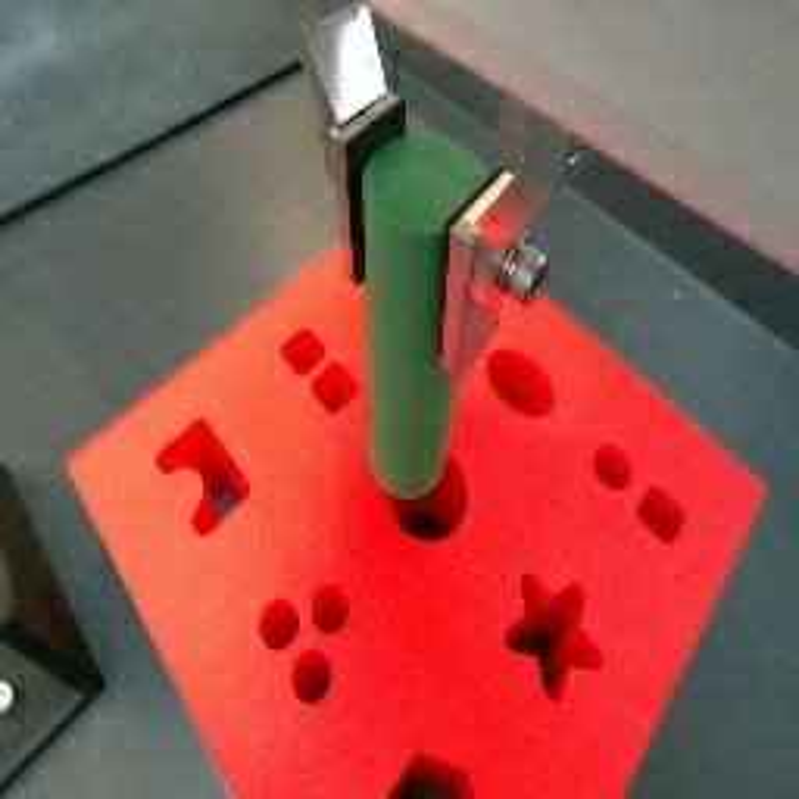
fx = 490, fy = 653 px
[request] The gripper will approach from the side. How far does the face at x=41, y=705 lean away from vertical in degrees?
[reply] 83 deg.
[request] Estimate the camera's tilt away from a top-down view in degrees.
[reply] 37 deg.
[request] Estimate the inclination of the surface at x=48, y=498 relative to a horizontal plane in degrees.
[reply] 0 deg.
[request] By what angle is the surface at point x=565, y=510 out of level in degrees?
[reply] 1 deg.
